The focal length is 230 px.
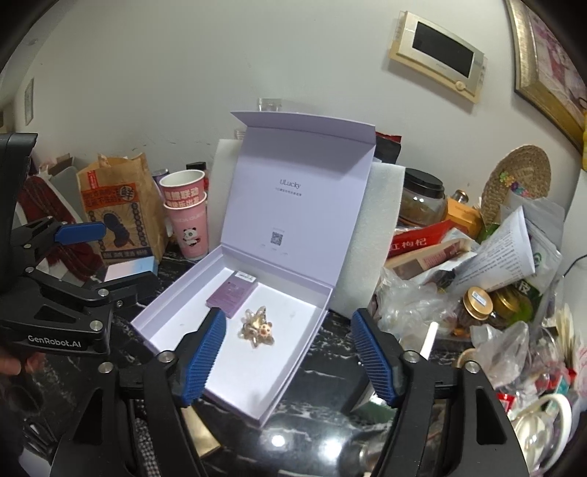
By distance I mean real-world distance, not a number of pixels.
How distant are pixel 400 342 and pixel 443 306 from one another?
0.079 meters

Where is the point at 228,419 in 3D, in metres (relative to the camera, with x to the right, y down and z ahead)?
(-0.078, 0.218, 0.223)

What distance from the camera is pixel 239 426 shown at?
218mm

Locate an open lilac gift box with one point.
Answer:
(290, 372)

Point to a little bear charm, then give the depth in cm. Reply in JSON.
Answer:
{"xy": [256, 327], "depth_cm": 31.5}

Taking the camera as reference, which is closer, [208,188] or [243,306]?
[243,306]

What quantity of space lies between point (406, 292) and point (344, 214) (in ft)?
0.460

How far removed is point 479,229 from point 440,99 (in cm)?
31.6

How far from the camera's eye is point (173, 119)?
543mm

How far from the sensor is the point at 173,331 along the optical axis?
317mm

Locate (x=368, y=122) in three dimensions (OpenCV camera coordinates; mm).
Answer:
(186, -300, 447)

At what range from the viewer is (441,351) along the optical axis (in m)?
0.305

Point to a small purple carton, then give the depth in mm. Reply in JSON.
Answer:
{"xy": [231, 293], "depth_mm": 374}

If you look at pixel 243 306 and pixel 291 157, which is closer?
pixel 291 157

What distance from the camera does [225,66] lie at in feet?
1.403

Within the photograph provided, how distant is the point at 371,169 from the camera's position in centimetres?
29.5

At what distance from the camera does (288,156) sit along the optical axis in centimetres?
34.0

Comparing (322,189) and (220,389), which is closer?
(220,389)

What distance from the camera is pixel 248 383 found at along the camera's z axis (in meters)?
0.268

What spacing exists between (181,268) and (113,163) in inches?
10.52
